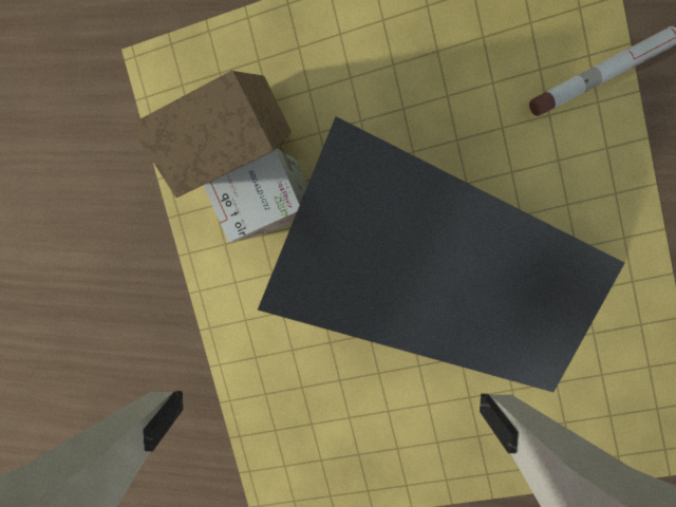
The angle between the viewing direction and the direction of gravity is 10 degrees.
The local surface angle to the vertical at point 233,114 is 71 degrees.
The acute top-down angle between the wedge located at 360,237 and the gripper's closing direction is 22 degrees.
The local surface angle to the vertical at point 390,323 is 64 degrees.
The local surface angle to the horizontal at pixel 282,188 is 0 degrees.
